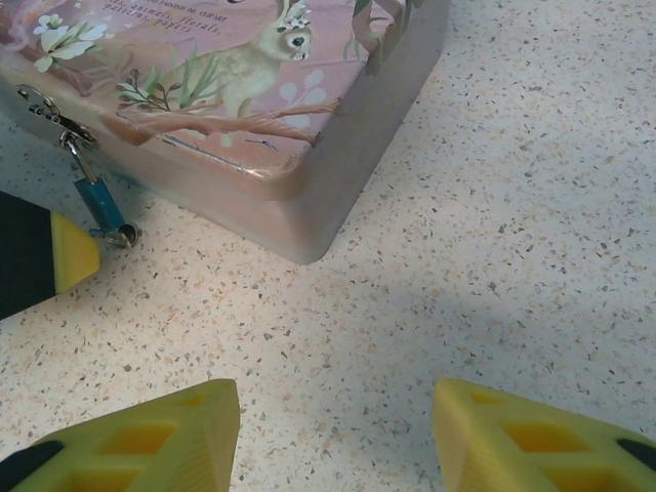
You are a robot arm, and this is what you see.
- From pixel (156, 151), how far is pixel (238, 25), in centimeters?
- About 6.0 cm.
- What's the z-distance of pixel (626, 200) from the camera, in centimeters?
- About 20.2 cm.
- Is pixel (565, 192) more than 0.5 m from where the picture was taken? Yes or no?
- No.
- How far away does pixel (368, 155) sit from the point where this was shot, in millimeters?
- About 198 mm.
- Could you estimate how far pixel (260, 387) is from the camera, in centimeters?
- About 18.5 cm.
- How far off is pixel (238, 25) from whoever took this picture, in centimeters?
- About 15.8 cm.
